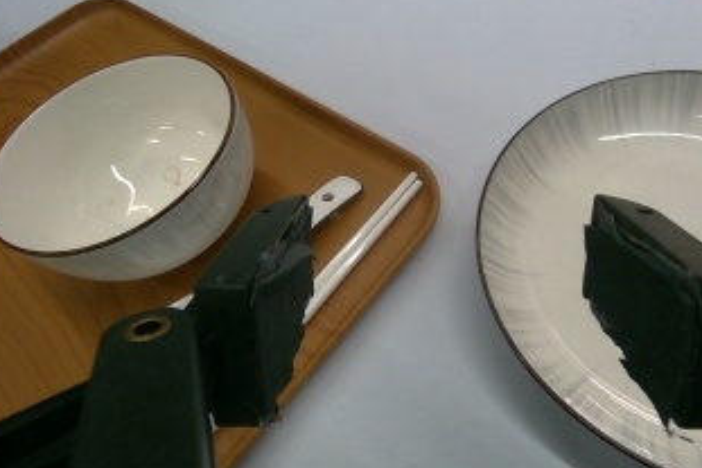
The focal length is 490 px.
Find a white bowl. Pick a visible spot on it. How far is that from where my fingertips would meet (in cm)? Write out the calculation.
Where the fingertips would meet: pixel (446, 231), depth ≈ 11.2 cm
White bowl: pixel (120, 172), depth ≈ 26.1 cm
Ahead = object depth − fingertip depth = 26.1 − 11.2 = 14.9 cm
Right of the fingertips ≈ -16.2 cm
Down from the fingertips ≈ -2.2 cm
Straight-line distance = √(ahead² + right² + down²) = √(14.9² + (-16.2)² + (-2.2)²) = 22.1 cm
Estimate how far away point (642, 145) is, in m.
0.242
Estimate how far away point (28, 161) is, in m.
0.231
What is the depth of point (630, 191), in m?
0.232
